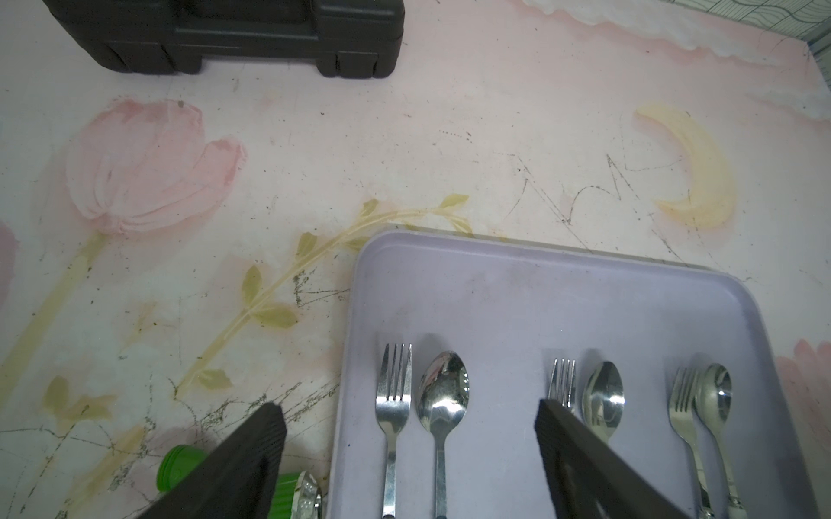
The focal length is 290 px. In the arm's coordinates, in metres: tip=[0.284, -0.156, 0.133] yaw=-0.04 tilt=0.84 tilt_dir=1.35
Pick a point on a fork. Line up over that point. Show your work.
Fork: pixel (396, 373)
Where the gripper would land: (378, 392)
Error right in the image ≈ 0.013 m
Error up in the image ≈ 0.012 m
Image right, in the arm's axes = (cos(yaw), sin(yaw)) = (cos(-0.04), sin(-0.04)) = (0.999, -0.040)
Image up, in the arm's axes = (-sin(yaw), cos(yaw)) = (0.040, 0.999)
Move = error right · image right + error up · image up = 0.013 · (0.999, -0.040) + 0.012 · (0.040, 0.999) = (0.013, 0.011) m
Target = tip + move = (0.284, -0.156) + (0.013, 0.011) = (0.297, -0.145) m
Length of the move = √(0.013² + 0.011²) = 0.017 m
Lined up before the move (within 0.02 m)? 0.017 < 0.02, so yes
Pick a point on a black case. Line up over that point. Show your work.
Black case: pixel (148, 36)
Where the gripper would land: (378, 392)
Error right in the image ≈ -0.172 m
Error up in the image ≈ 0.216 m
Image right, in the arm's axes = (cos(yaw), sin(yaw)) = (cos(-0.04), sin(-0.04)) = (0.999, -0.040)
Image up, in the arm's axes = (-sin(yaw), cos(yaw)) = (0.040, 0.999)
Move = error right · image right + error up · image up = -0.172 · (0.999, -0.040) + 0.216 · (0.040, 0.999) = (-0.163, 0.223) m
Target = tip + move = (0.284, -0.156) + (-0.163, 0.223) = (0.121, 0.067) m
Length of the move = √((-0.163)² + 0.223²) = 0.276 m
Lined up before the move (within 0.02 m)? 0.276 ≥ 0.02, so no
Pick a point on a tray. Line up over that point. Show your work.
Tray: pixel (512, 305)
Where the gripper would land: (378, 392)
Error right in the image ≈ 0.108 m
Error up in the image ≈ 0.059 m
Image right, in the arm's axes = (cos(yaw), sin(yaw)) = (cos(-0.04), sin(-0.04)) = (0.999, -0.040)
Image up, in the arm's axes = (-sin(yaw), cos(yaw)) = (0.040, 0.999)
Move = error right · image right + error up · image up = 0.108 · (0.999, -0.040) + 0.059 · (0.040, 0.999) = (0.110, 0.055) m
Target = tip + move = (0.284, -0.156) + (0.110, 0.055) = (0.394, -0.101) m
Length of the move = √(0.110² + 0.055²) = 0.123 m
Lined up before the move (within 0.02 m)? 0.123 ≥ 0.02, so no
